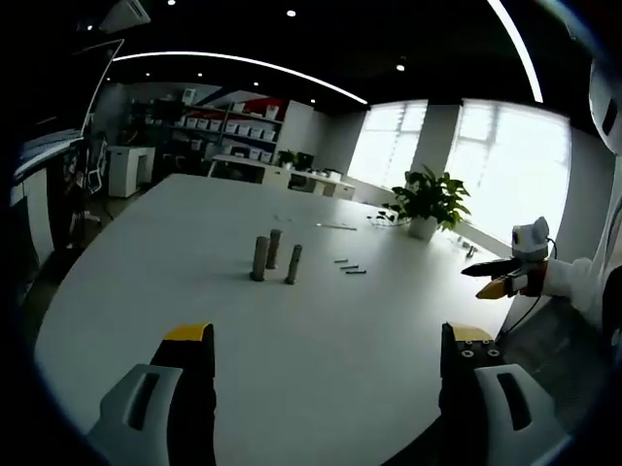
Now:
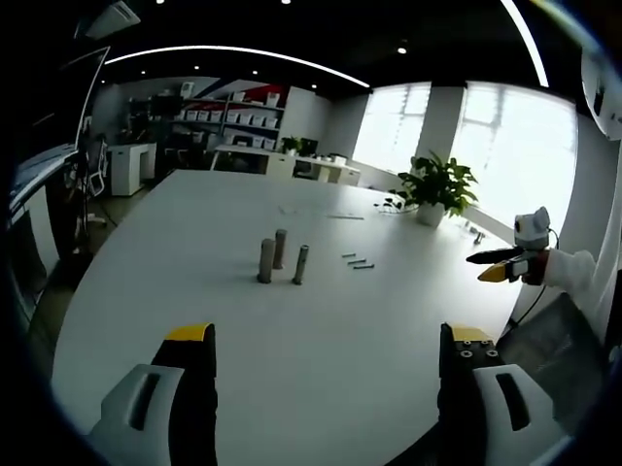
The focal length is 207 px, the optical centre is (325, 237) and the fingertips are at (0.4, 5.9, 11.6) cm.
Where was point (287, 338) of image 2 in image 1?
[279, 334]
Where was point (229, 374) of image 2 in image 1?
[227, 371]
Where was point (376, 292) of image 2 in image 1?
[370, 297]
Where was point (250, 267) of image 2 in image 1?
[243, 266]
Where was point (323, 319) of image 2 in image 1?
[315, 319]
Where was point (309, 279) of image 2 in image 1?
[302, 281]
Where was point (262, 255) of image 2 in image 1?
[256, 253]
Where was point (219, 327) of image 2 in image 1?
[216, 327]
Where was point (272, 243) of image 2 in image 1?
[267, 241]
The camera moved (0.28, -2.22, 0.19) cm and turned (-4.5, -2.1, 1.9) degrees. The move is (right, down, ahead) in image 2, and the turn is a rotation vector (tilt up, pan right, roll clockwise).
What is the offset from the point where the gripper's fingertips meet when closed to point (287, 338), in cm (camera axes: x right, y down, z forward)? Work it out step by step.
Match in image 1: (279, 334)
Lens distortion: small
With the camera's turn undone = (279, 334) rotated by (4.5, 2.1, -1.9) degrees = (291, 316)
Shift in y = 316 - 338 = -22 px
Pixels from centre = 316 - 237 = 79 px
Depth = (focal length * move down - pixels from centre * move ahead) / shift = (207 * (-2.22) - 79 * 0.19) / (-22) = (-459.54 - 15.01) / (-22) = -474.55 / (-22) = 21.6 cm
Right of the camera: about -4.4 cm
Down from the camera: about 11.7 cm
From the fingertips = (right, down, depth) - fingertips = (-4.4, 11.7, 21.6) - (0.4, 5.9, 11.6) = (-4.8, 5.8, 10.0) cm
Would the fingertips close on that exact spot? no
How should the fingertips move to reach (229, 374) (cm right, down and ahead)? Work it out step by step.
Match in image 1: (227, 371)
Lens distortion: too large to triangulate
Depth: about 15.2 cm
Right of the camera: about -9.2 cm
Down from the camera: about 13.3 cm
From the fingertips = (right, down, depth) - fingertips = (-9.2, 13.3, 15.2) - (0.4, 5.9, 11.6) = (-9.6, 7.4, 3.6) cm
Would the fingertips close on that exact spot? no
